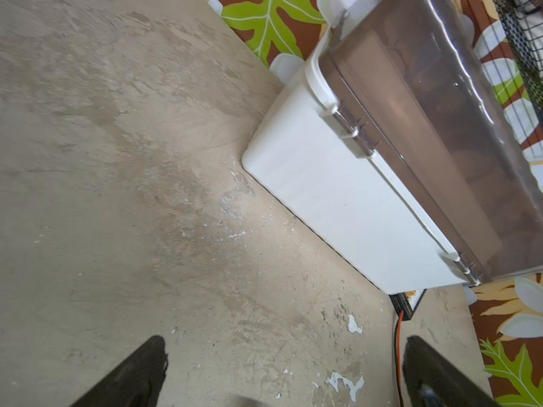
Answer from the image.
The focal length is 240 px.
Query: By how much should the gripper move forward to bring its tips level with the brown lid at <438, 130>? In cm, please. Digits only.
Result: 14.6
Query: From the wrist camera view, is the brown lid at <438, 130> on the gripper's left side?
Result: no
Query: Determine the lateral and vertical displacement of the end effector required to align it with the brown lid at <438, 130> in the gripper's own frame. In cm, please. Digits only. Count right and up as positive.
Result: 13.0, 5.5
